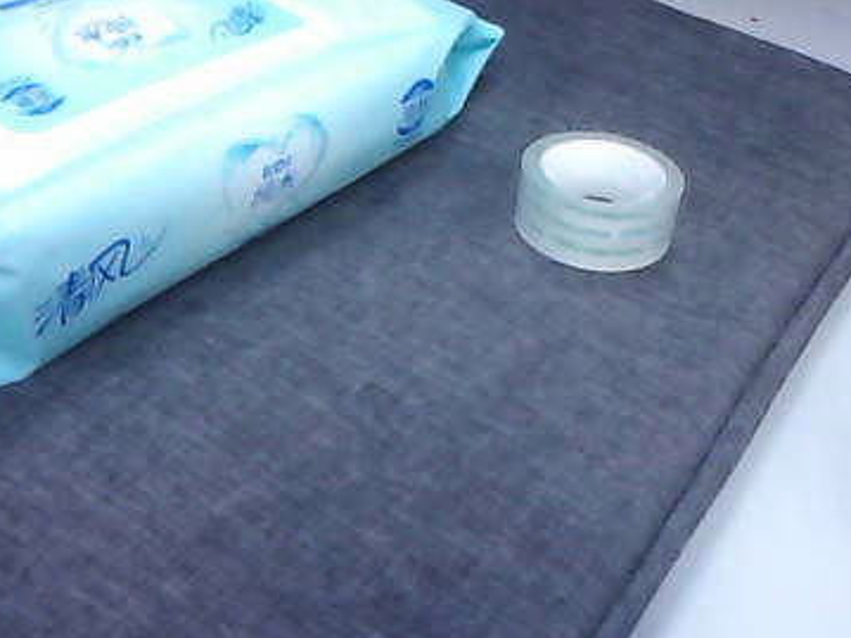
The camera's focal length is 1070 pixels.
From the lens, the wipes pack @ (58, 115) is about 0.248 metres away.
The width across the tape roll @ (600, 193) works out to 0.044 metres.
The tape roll @ (600, 193) appears at a camera distance of 0.296 metres.
The estimated distance from the tape roll @ (600, 193) to the wipes pack @ (58, 115) is 0.136 metres.
